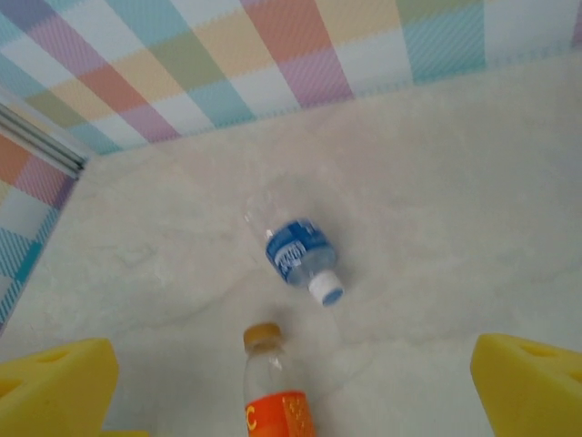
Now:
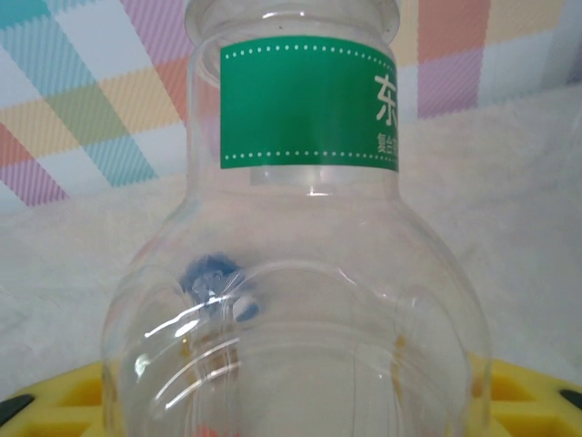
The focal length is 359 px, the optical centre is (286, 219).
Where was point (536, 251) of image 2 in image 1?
out of view
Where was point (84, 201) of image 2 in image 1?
[192, 141]
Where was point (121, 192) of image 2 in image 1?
[223, 134]
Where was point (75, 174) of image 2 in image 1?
[183, 115]
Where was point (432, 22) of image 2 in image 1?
out of view
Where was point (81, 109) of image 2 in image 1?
[180, 56]
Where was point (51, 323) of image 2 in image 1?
[173, 259]
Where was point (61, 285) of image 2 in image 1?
[178, 225]
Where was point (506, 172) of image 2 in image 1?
out of view
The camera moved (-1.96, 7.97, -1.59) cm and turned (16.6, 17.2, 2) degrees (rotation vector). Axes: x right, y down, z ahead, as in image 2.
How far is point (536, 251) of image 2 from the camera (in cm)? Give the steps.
Match in image 1: out of view, so can't triangulate
Depth by eye ≈ 34.5 cm
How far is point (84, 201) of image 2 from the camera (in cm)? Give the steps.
Match in image 1: (192, 141)
Lens distortion: small
With the camera's turn undone = (192, 141) rotated by (-16.6, -17.2, -2) degrees = (64, 249)
Parallax in y = 249 - 201 = 48 px
Pixels from centre = 249 - 219 = 30 px
Depth = (focal length × move down - pixels from centre × move ahead) / parallax = (359 × 7.97 - 30 × (-1.59)) / 48 = (2861.23 - (-47.7)) / 48 = 2908.93 / 48 = 60.6 cm
